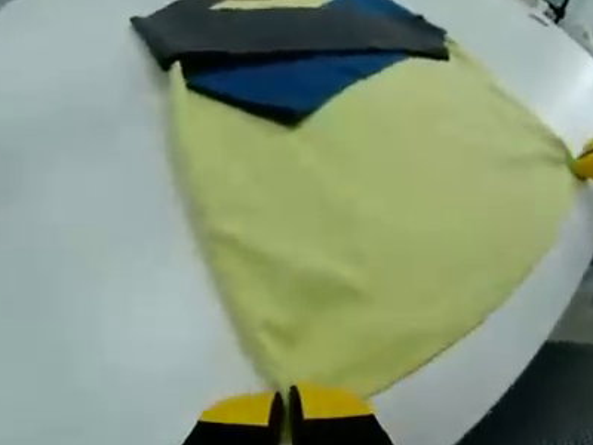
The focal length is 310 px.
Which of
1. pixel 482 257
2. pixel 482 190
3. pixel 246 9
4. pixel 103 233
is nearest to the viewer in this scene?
pixel 103 233

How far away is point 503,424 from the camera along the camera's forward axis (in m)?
0.115

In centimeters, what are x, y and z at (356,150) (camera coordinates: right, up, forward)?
(3.7, 4.4, 18.9)

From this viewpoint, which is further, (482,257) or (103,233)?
(482,257)

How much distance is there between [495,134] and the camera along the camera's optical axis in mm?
229

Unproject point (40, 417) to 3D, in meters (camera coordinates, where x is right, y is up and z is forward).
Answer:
(-0.121, -0.090, 0.090)

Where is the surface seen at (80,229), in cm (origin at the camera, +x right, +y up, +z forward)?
(-11.6, -0.2, 14.2)

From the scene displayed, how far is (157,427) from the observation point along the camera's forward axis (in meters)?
0.101

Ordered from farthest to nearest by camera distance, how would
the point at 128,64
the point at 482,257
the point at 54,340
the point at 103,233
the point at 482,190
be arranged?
1. the point at 128,64
2. the point at 482,190
3. the point at 482,257
4. the point at 103,233
5. the point at 54,340

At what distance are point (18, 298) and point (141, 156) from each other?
111 mm

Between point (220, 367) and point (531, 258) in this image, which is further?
point (531, 258)

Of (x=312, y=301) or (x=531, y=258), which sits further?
(x=531, y=258)

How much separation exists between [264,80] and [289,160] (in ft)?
0.250

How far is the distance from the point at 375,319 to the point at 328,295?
0.081ft

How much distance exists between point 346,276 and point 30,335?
6.45 inches

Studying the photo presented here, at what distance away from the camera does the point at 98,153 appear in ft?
0.552

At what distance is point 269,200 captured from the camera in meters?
0.161

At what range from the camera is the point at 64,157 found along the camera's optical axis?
16.5cm

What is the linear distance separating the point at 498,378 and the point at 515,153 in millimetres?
189

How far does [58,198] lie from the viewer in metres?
0.149

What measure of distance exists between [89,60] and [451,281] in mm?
346

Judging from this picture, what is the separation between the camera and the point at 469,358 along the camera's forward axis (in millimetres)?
133

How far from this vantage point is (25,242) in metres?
0.132
